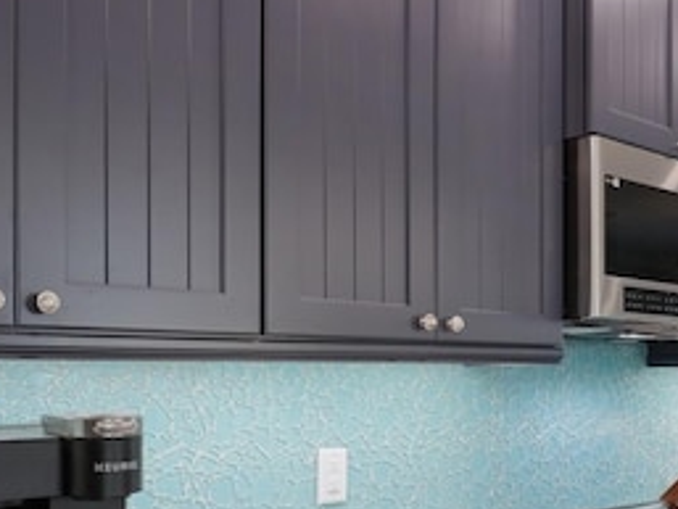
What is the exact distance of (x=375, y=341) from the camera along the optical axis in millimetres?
1786

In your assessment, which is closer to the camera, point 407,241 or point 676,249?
point 407,241

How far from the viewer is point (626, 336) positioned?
2561 mm

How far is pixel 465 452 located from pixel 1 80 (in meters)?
1.37

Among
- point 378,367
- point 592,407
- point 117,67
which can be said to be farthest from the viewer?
point 592,407

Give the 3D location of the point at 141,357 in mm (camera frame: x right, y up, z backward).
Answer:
(-302, -166, -1528)

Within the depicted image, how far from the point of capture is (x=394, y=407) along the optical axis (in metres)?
2.18

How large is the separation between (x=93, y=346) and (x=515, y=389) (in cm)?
127

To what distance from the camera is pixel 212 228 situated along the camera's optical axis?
5.25 ft

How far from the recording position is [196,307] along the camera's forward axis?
1569 millimetres

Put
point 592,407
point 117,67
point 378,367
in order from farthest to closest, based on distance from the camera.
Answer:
point 592,407
point 378,367
point 117,67

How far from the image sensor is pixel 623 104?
7.33 feet

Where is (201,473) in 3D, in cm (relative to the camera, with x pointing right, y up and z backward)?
(-27, -44, -188)

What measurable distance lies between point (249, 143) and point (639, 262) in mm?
1055

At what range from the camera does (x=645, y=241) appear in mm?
2225

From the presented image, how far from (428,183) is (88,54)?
687 millimetres

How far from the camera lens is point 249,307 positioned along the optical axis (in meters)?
1.63

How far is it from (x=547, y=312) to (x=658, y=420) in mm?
995

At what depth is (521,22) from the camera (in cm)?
211

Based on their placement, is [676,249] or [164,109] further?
[676,249]

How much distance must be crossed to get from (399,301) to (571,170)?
0.62 meters

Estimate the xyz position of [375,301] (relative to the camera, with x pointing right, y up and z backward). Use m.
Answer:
(0.07, -0.09, -1.79)

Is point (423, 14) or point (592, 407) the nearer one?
point (423, 14)
